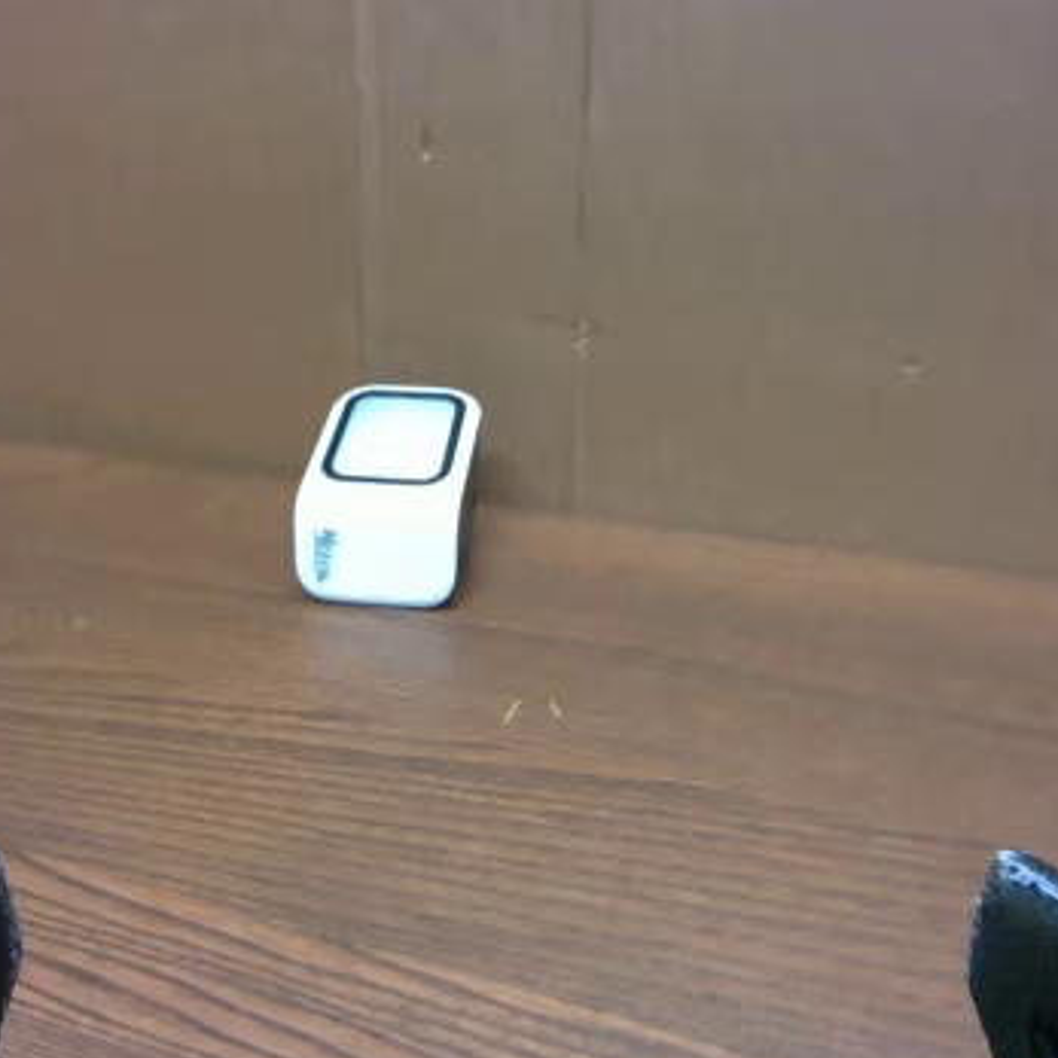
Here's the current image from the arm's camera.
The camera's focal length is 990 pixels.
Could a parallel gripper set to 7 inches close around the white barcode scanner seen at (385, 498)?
Yep.

